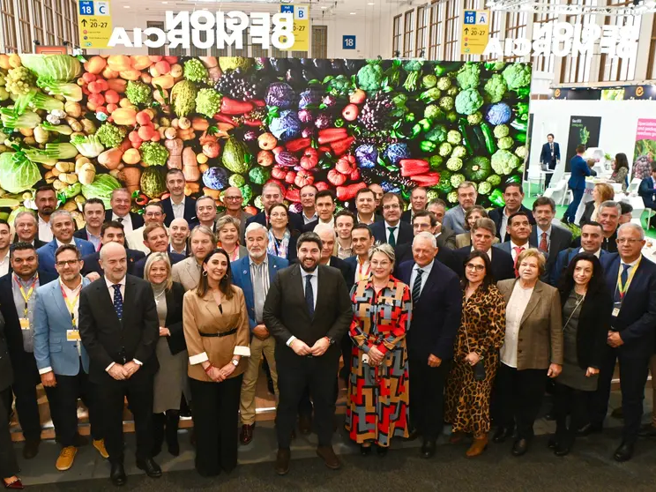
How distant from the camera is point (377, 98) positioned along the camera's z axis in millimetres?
6394

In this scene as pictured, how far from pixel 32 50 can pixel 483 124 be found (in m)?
25.0

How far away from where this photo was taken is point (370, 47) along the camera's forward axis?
3881cm

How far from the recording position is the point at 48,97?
569 centimetres

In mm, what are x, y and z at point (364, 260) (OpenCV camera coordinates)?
(267, 108, 4212)

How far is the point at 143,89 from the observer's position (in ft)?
19.3

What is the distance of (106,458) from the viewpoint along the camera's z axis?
3.86 metres

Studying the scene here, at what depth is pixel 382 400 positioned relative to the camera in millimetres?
3871

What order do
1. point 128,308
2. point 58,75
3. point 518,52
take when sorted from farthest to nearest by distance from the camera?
point 518,52 > point 58,75 > point 128,308

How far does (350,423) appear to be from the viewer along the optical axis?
4.00 metres

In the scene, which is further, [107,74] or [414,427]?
[107,74]

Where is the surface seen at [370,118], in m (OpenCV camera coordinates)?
(0.48, -1.44, 6.44)

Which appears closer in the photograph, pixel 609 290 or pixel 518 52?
pixel 609 290

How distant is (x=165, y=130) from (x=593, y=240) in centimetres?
426

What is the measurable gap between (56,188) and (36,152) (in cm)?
42

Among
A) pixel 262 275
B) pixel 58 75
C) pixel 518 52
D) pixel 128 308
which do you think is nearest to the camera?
pixel 128 308

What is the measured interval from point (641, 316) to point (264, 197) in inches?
137

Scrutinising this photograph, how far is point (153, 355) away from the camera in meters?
3.51

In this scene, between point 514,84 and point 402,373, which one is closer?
point 402,373

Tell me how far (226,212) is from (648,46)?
18.5m

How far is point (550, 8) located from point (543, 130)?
329cm

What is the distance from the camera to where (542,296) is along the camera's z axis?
3774 mm

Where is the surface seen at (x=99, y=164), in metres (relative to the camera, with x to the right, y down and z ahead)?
(-2.46, -0.88, 5.95)
